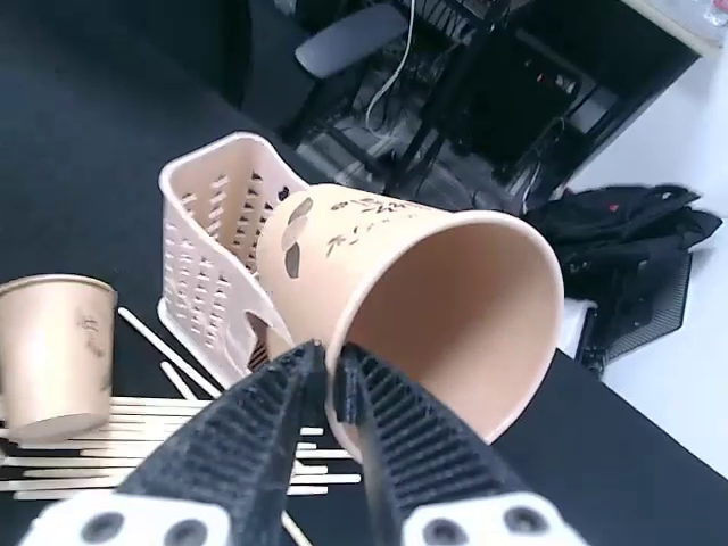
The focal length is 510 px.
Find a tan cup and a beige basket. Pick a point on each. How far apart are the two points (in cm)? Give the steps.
Tan cup: at (57, 317), depth ≈ 32.3 cm
Beige basket: at (221, 190), depth ≈ 35.8 cm
Difference across the image ≈ 12.5 cm
Depth difference = 35.8 − 32.3 = 3.5 cm
Distance = √(difference across the image² + depth difference²) = √(12.5² + 3.5²) = 13.0 cm
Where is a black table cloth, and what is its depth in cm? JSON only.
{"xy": [97, 110], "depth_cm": 47.0}
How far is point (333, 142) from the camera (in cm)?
151.7
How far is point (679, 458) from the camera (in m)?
0.496
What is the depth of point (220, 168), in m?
0.348
